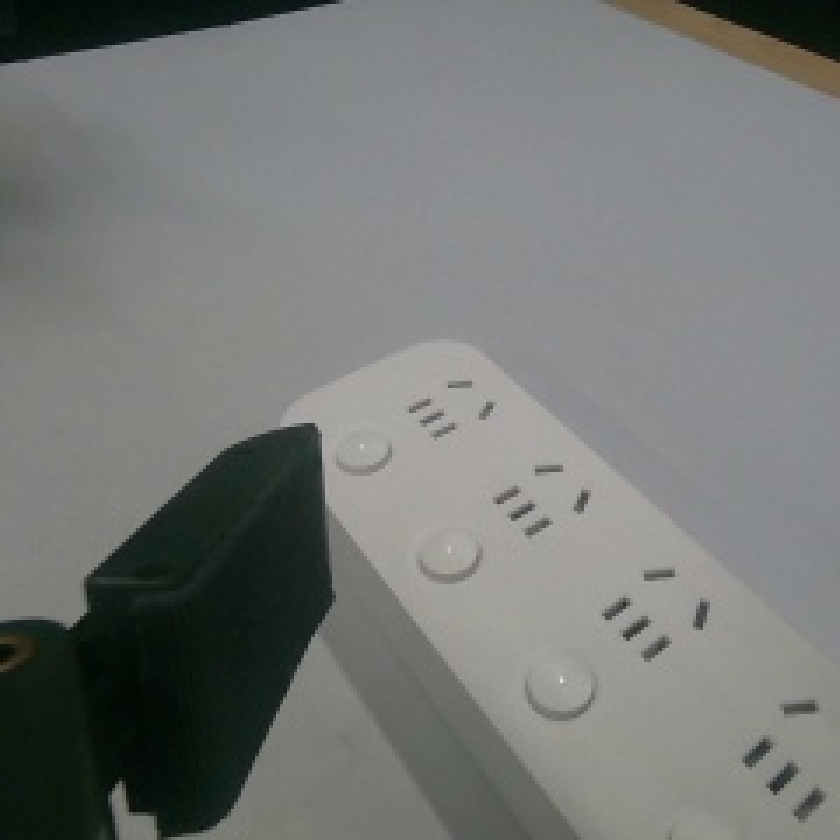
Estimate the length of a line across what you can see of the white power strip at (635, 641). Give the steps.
Real size ≈ 7.3 cm
Edge pixels: (501, 791), (711, 557)
Size in pixels = √((711 − 501)² + (791 − 557)²) = 314 px
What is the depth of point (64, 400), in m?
0.27
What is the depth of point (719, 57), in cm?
51.2
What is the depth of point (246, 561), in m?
0.07
